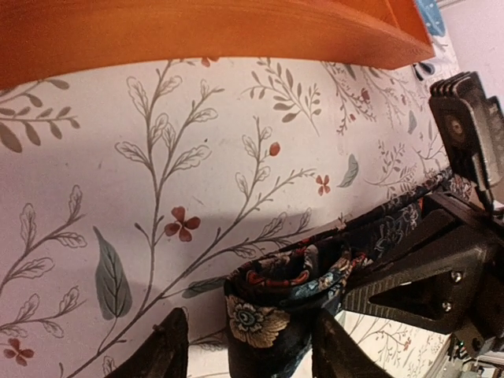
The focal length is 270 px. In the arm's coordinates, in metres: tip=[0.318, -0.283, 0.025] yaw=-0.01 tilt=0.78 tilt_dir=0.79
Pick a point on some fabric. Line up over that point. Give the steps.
Fabric: at (277, 291)
Spot straight below the gripper: (250, 321)
Error right in the picture ≈ 0.002 m
Error up in the picture ≈ 0.016 m
Picture right, in the arm's axes = (cos(yaw), sin(yaw)) = (cos(-0.01), sin(-0.01)) = (1.000, -0.010)
Picture up, in the arm's axes = (-sin(yaw), cos(yaw)) = (0.010, 1.000)
Move = error right * picture right + error up * picture up = 0.002 * (1.000, -0.010) + 0.016 * (0.010, 1.000) = (0.002, 0.016) m
Target = tip + move = (0.318, -0.283) + (0.002, 0.016) = (0.320, -0.267) m
Distance to move = sqrt(0.002^2 + 0.016^2) = 0.016 m
Already lined up (within 0.02 m)? 0.016 < 0.02, so yes
